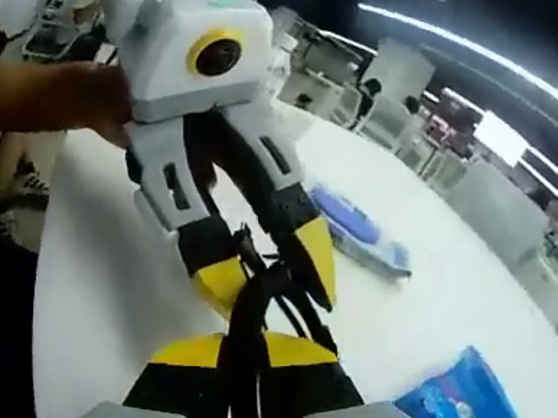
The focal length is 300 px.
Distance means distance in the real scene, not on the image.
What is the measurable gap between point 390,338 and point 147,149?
255 millimetres

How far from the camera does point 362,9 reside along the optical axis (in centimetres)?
424.0

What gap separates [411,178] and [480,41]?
363.9 centimetres

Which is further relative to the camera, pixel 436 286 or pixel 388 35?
pixel 388 35

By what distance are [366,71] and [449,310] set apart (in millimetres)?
5133

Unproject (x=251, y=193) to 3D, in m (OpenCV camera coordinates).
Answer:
(-0.015, -0.009, 0.175)

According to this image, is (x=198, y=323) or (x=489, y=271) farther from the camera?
(x=489, y=271)

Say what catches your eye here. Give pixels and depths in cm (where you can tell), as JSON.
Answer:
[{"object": "blue packet", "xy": [463, 408], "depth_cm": 17.3}, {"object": "cord", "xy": [254, 287]}, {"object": "blue-white packet", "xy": [362, 229], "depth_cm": 37.9}]

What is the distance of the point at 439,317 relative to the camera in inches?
13.15

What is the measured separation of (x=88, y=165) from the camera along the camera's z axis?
23.6 cm

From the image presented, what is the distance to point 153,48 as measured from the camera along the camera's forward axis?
107 mm

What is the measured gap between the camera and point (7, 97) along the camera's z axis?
0.614 feet

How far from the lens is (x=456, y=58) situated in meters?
3.890

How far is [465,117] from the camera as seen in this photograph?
323.8 cm

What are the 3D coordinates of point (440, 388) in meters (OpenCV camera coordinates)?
(0.129, 0.137, 0.185)

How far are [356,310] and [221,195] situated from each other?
0.574 feet

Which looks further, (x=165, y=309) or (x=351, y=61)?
(x=351, y=61)

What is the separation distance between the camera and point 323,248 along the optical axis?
0.164 metres
